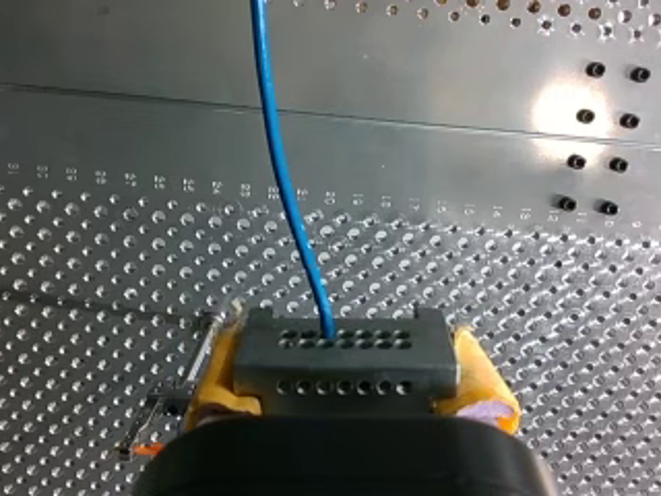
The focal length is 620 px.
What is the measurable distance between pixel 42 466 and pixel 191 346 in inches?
6.52

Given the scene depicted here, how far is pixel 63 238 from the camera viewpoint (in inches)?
17.67

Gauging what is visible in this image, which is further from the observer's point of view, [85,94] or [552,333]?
[552,333]

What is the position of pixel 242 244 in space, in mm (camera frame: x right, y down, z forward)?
(-63, -2, 450)

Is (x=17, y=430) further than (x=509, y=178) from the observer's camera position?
Yes

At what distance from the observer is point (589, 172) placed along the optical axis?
43.5cm

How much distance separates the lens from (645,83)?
0.418m

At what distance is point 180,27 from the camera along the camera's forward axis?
1.341 feet

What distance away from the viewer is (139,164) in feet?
1.423

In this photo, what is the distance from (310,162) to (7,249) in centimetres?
22.7

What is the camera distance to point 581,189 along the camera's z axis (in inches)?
17.26

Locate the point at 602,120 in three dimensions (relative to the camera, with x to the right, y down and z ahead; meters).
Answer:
(0.184, -0.086, 0.425)

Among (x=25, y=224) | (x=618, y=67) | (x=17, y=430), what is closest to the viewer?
(x=618, y=67)

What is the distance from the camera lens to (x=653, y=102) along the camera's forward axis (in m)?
0.422

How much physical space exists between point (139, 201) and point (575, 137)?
0.306 metres

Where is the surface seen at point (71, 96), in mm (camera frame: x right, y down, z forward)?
(-173, -101, 421)

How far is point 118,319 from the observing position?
46.6 cm

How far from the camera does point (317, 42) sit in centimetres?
41.1

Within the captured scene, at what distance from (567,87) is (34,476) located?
502 mm

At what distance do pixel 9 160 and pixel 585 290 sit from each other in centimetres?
42.1

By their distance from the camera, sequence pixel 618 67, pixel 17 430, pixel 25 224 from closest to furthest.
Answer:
pixel 618 67
pixel 25 224
pixel 17 430

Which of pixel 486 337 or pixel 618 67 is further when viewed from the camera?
pixel 486 337

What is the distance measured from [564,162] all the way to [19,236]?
388 mm
